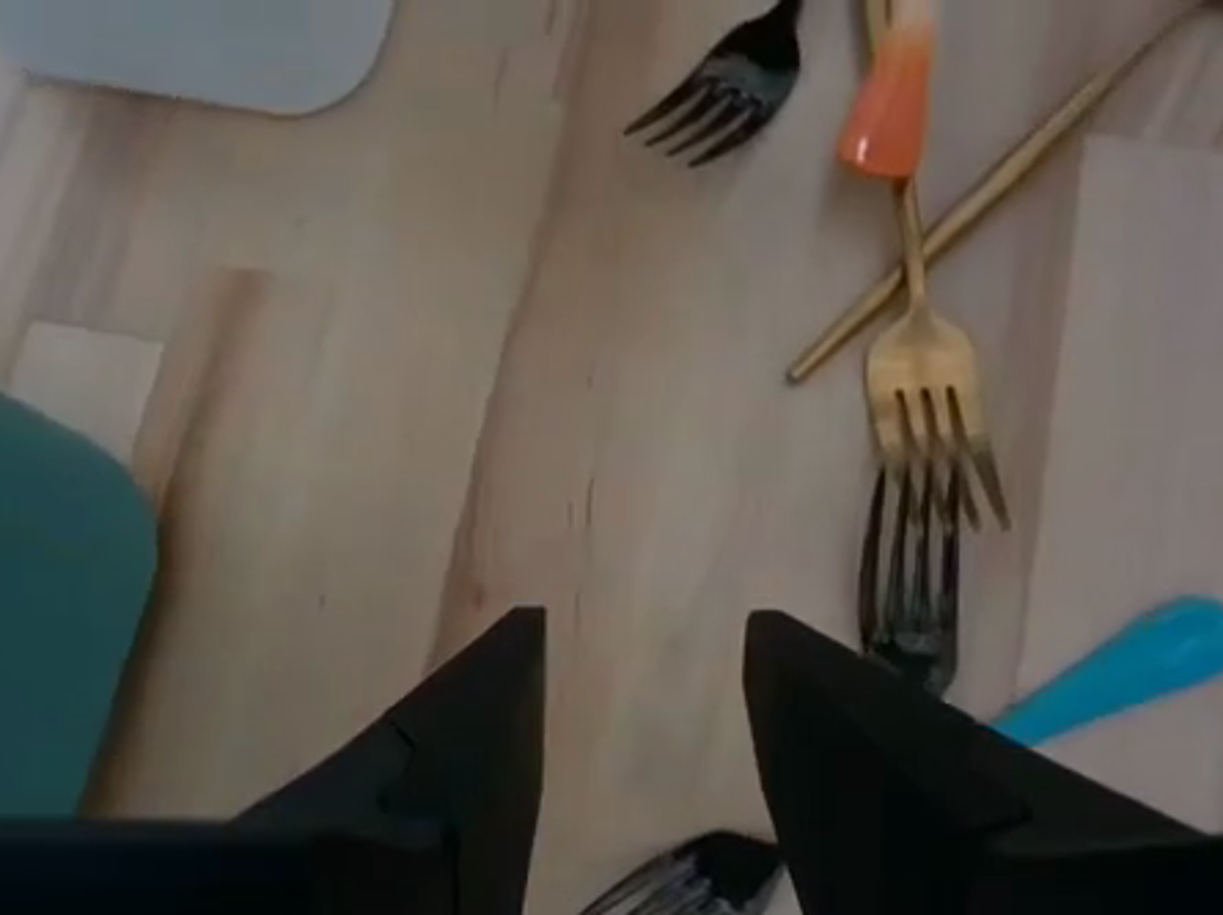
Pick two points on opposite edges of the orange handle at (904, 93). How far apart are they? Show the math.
Real size ≈ 1.7 cm
Endpoints: (867, 78), (928, 103)
Apparent size = √((928 − 867)² + (103 − 78)²) = 66 px
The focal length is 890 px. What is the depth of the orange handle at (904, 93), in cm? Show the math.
Distance = focal length × real size ÷ apparent size = 890 × 1.7 ÷ 66 = 22.9 cm
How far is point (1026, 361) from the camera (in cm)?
22.3
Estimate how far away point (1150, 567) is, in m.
0.210
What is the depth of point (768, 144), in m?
0.241
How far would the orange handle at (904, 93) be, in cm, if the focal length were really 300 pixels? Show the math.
Distance = focal length × real size ÷ apparent size = 300 × 1.7 ÷ 66 = 7.7 cm
